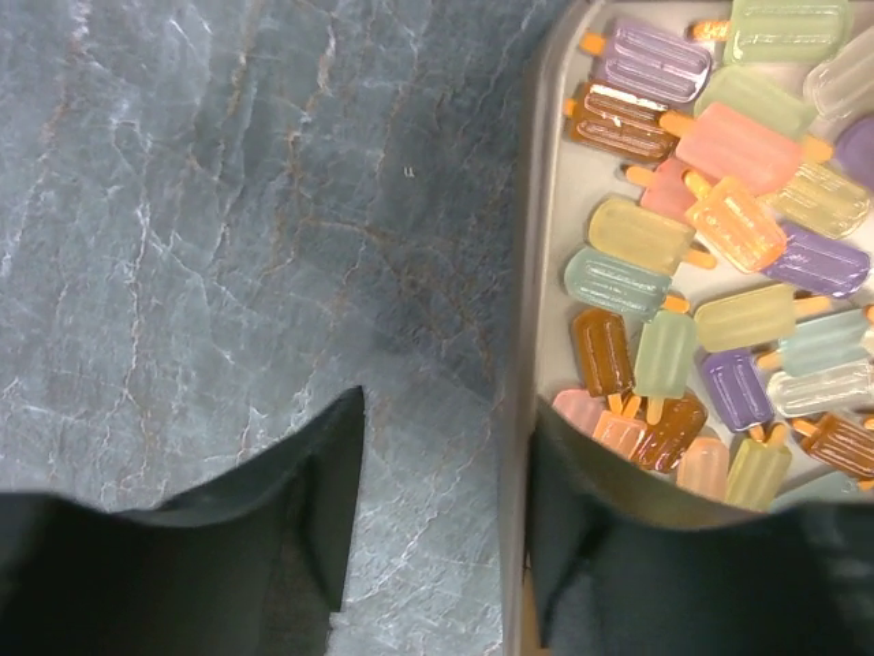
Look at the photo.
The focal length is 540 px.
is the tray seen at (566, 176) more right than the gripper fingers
Yes.
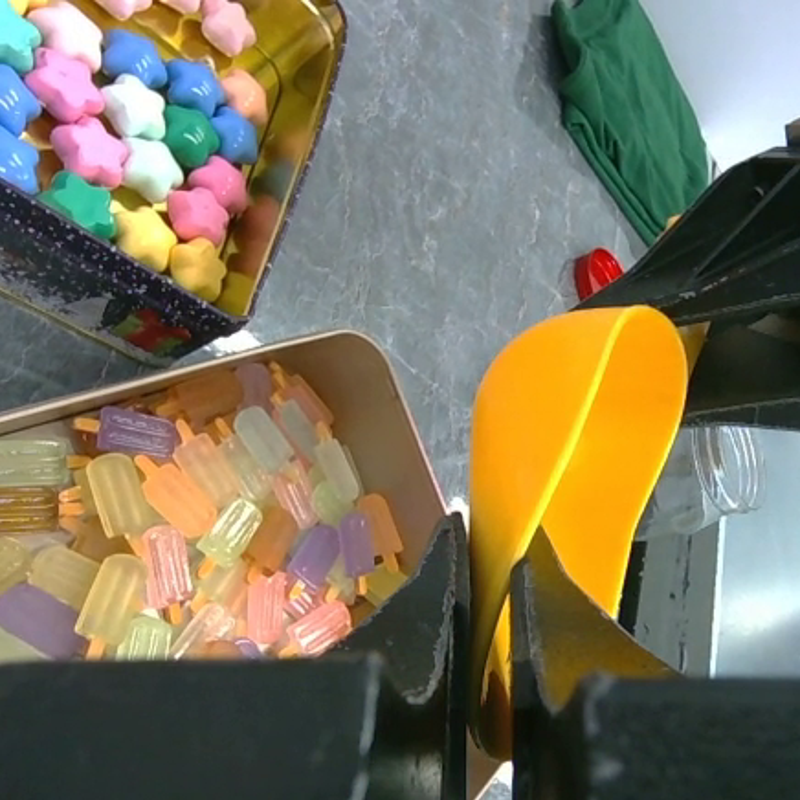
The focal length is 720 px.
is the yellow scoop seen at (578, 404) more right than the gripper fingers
Yes.
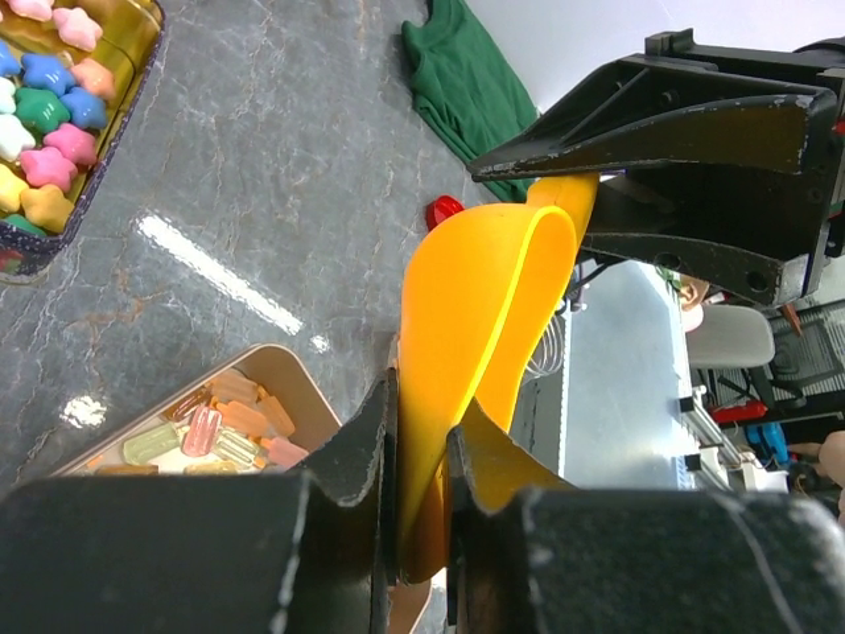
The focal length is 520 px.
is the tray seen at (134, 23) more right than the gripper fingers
No.
